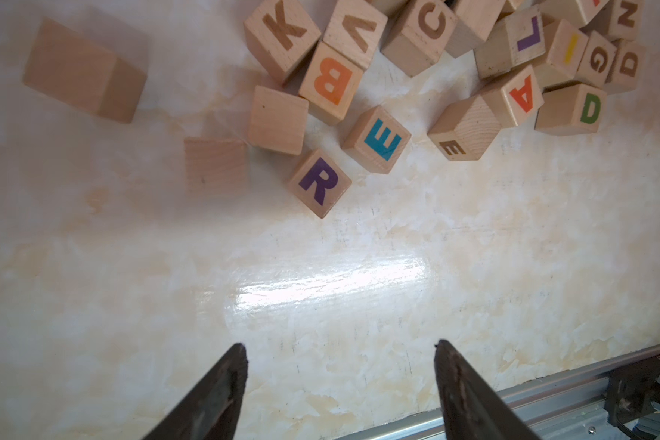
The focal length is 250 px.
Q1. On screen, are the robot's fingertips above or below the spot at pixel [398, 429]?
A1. Above

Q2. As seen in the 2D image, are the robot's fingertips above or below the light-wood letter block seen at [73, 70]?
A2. Below

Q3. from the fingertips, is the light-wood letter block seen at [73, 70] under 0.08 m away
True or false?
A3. False

